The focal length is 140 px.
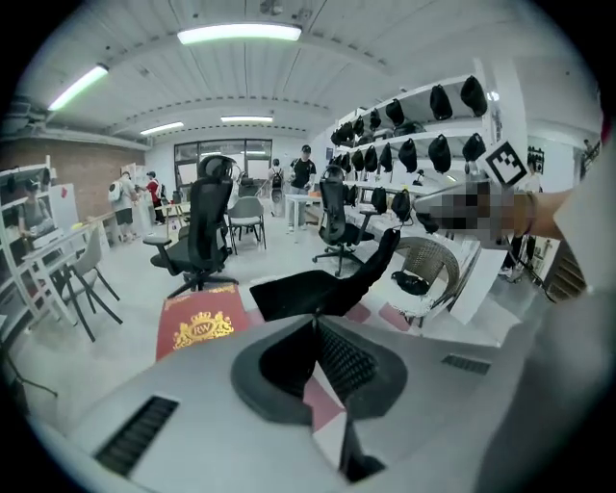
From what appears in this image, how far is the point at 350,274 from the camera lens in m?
1.638

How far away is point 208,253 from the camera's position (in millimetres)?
947

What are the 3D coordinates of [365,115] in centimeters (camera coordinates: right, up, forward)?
(61.0, 145.7, 126.3)

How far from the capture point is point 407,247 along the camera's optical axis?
38.35 inches

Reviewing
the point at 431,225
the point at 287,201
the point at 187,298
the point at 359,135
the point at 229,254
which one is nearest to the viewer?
the point at 187,298

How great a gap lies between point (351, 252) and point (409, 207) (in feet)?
3.133

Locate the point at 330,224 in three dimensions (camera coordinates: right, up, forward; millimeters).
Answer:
(210, 206, 1549)

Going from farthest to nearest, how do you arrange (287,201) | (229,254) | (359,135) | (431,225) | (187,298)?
(287,201)
(229,254)
(359,135)
(431,225)
(187,298)

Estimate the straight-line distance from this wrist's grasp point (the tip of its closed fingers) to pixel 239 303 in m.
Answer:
0.223

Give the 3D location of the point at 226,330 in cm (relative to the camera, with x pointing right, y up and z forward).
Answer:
(-14.2, -14.6, 20.2)

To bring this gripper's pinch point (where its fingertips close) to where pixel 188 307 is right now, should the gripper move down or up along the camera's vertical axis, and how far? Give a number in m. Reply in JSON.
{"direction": "down", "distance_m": 0.075}

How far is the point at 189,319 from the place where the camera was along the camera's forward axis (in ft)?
0.672

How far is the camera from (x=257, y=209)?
1.853 meters

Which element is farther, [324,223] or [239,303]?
[324,223]

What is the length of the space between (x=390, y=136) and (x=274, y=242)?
221.0 centimetres

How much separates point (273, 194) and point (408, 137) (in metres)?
3.587

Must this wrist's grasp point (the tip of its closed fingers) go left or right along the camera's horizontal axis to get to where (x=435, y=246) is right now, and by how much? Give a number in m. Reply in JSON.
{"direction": "right", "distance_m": 0.851}

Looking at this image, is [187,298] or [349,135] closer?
[187,298]

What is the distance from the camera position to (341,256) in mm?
1758

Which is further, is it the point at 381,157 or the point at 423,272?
the point at 381,157

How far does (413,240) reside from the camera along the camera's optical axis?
94.6 centimetres

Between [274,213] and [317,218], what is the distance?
51.46 inches

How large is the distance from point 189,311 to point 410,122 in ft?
6.023

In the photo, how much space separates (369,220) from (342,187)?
1.485 ft

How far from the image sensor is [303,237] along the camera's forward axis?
107.68 inches

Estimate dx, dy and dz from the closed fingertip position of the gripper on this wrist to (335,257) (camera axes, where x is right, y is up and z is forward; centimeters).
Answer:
(33.7, -14.1, 192.7)

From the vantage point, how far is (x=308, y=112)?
9.053 ft
